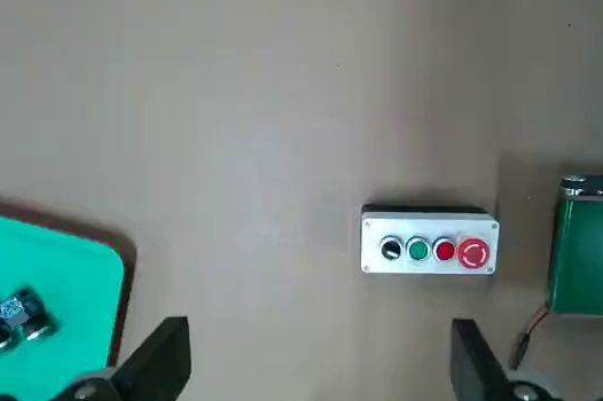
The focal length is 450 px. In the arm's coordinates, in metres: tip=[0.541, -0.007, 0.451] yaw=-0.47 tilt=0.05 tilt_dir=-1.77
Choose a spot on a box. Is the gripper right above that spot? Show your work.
Box: pixel (429, 241)
Where the gripper would land: (342, 161)
Gap right in the image ≈ 0.108 m
Gap up in the image ≈ -0.092 m
Image right, in the arm's axes = (cos(yaw), sin(yaw)) = (cos(-0.47), sin(-0.47)) = (0.892, -0.453)
Image up, in the arm's axes = (-sin(yaw), cos(yaw)) = (0.453, 0.892)
Move = gap right × image right + gap up × image up = 0.108 × (0.892, -0.453) + (-0.092) × (0.453, 0.892) = (0.055, -0.131) m
New position = tip + move = (0.541, -0.007) + (0.055, -0.131) = (0.596, -0.138) m
Distance to move = √(0.055² + (-0.131)²) = 0.142 m
Lined up (within 0.02 m)? 0.142 ≥ 0.02, so no
